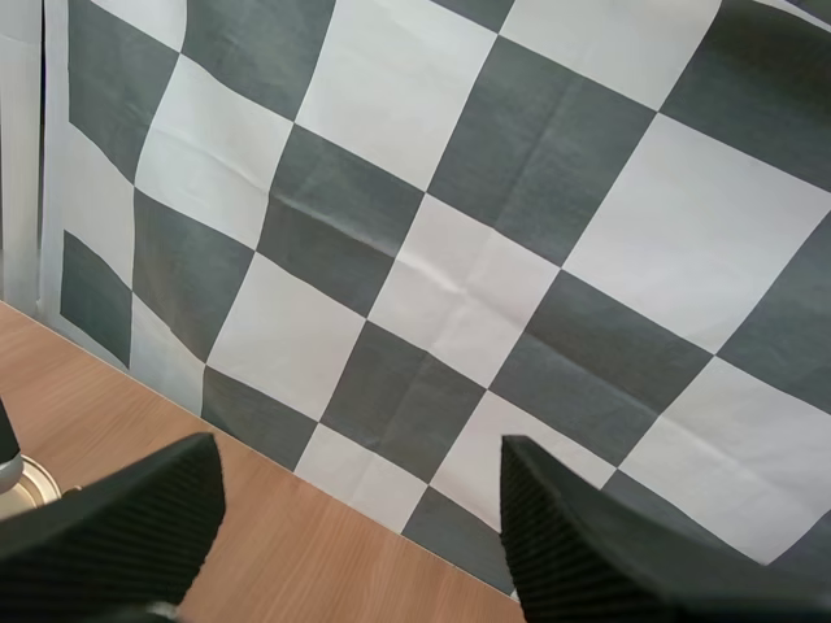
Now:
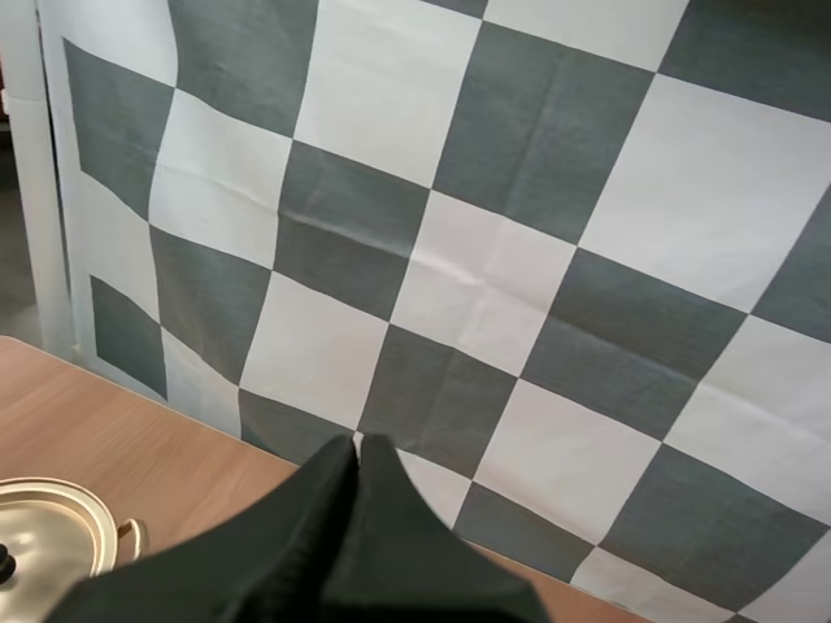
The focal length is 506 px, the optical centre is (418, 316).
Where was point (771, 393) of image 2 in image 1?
[725, 434]
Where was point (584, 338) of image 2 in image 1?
[556, 358]
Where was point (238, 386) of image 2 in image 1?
[205, 363]
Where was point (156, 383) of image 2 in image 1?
[119, 350]
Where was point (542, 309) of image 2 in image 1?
[518, 325]
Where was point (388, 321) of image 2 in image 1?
[366, 317]
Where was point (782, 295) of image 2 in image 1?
[747, 341]
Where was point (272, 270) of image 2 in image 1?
[255, 251]
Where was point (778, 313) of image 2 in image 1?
[741, 358]
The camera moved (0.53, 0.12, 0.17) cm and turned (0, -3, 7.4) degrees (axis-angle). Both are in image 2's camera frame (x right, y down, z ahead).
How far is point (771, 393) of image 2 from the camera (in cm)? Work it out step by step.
In image 1: (725, 434)
Lens distortion: small
Corrected for the turn = (725, 434) rotated by (0, 3, -7.4) degrees = (776, 394)
Shift in x = 776 - 771 = 5 px, too small to triangulate
Estimated depth ≈ 44.8 cm
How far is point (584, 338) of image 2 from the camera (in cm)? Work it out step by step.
In image 1: (556, 358)
Lens distortion: small
Corrected for the turn = (556, 358) rotated by (0, 3, -7.4) degrees = (589, 339)
Shift in x = 589 - 584 = 5 px, too small to triangulate
Estimated depth ≈ 49.6 cm
